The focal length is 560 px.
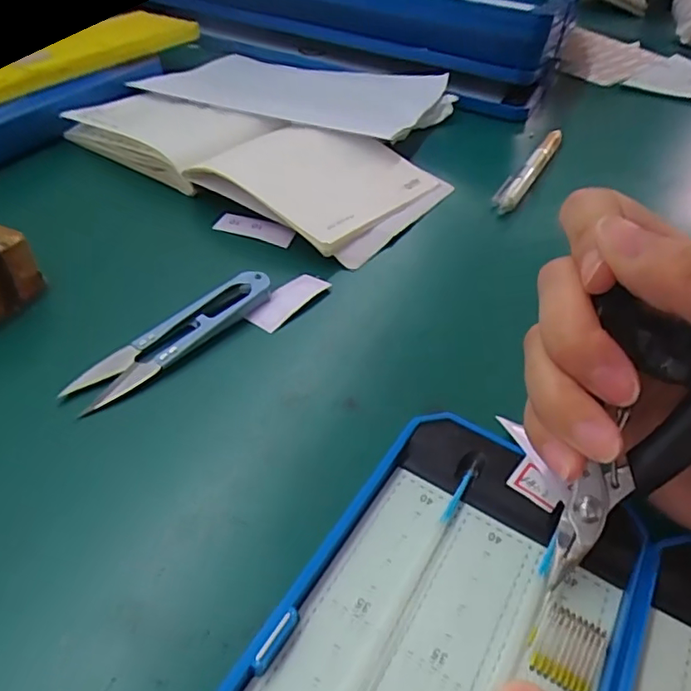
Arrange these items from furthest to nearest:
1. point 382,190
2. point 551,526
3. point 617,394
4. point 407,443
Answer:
point 382,190
point 407,443
point 551,526
point 617,394

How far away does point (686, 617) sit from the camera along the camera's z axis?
0.170 m

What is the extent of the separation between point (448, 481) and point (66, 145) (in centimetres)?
35.4

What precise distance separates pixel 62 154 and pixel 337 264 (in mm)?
232

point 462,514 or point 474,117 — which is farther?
point 474,117

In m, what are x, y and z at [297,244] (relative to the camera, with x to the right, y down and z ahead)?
(-0.026, -0.056, 0.308)

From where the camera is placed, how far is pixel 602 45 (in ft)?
2.057

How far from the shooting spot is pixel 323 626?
163 millimetres

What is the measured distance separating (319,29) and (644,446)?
0.519m

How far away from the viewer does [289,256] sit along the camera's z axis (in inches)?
12.42

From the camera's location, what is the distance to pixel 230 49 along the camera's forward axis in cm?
57.6

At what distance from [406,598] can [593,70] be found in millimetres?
613

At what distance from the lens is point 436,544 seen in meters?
0.183

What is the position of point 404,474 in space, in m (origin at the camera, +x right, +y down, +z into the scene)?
(0.022, 0.047, 0.203)

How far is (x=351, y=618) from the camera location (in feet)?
0.541

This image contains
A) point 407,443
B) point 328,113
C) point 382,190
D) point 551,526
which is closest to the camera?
point 551,526

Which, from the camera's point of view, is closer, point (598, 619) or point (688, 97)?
point (598, 619)

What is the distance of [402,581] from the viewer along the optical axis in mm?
174

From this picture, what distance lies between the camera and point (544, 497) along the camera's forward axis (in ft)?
0.630

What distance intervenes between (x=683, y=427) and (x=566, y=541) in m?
0.048

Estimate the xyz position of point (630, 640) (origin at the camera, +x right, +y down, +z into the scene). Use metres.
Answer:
(0.083, 0.086, 0.162)

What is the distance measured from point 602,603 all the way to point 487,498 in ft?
0.151
